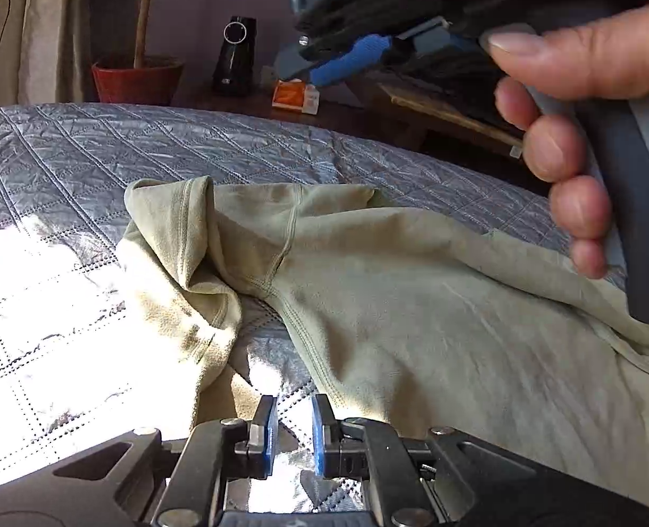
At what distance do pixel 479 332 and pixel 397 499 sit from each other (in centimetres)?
22.6

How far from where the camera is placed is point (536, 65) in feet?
0.292

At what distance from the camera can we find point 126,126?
418 mm

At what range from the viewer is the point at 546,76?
8.9 cm

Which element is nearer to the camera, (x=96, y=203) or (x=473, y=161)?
(x=96, y=203)

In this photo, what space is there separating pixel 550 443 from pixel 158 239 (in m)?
0.277

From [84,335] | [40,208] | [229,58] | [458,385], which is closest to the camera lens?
[84,335]

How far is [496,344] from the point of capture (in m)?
0.261

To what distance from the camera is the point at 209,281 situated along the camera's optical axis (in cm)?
22.6

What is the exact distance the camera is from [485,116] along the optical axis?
3.639ft

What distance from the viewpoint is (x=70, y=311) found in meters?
0.197

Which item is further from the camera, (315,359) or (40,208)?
(40,208)

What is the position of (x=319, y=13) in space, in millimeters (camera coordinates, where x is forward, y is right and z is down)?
(137, 0, -102)

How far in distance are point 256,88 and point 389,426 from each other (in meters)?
1.279

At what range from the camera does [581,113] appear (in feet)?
0.329

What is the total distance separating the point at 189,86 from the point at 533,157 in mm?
1308

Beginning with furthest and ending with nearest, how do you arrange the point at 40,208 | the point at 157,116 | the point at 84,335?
the point at 157,116, the point at 40,208, the point at 84,335

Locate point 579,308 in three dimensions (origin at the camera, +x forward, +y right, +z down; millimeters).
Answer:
(325, 247, 35)

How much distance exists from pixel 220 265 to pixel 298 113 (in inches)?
37.07

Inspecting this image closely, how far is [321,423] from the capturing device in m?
0.110

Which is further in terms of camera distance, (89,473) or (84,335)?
(84,335)

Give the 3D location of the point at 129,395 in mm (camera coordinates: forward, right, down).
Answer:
(169, -95, 63)

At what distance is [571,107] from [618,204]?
0.033m
